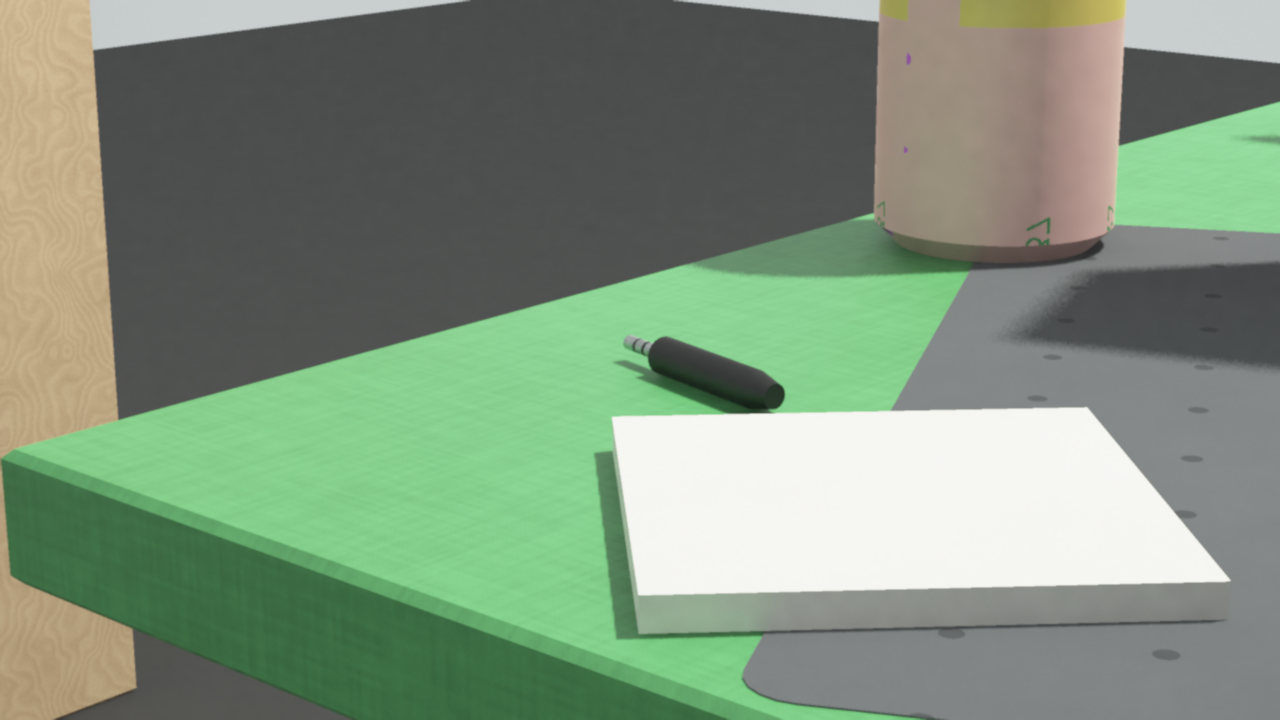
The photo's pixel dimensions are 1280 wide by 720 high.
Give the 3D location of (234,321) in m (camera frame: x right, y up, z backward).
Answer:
(-0.550, 0.052, -3.118)

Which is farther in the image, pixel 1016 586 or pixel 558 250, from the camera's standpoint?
pixel 558 250

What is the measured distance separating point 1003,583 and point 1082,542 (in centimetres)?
2.5

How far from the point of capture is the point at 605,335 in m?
0.555

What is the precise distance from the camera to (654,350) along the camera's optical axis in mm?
517

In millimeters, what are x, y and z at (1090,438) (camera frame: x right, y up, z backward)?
(89, -15, -452)

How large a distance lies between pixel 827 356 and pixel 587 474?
0.331 feet

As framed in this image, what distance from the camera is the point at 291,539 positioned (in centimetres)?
41.9

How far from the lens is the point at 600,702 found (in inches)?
14.46

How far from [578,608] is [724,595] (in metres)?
0.028

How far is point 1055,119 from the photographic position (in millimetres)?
609

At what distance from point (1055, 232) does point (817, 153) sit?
3.683 meters

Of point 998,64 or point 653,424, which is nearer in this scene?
point 653,424

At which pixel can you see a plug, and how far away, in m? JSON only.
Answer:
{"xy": [709, 372], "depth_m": 0.501}

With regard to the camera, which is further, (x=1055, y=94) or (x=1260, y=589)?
(x=1055, y=94)

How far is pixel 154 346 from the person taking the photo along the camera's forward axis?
299.7 centimetres

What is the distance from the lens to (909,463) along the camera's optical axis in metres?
0.438

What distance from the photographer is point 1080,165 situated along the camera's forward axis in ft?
2.022
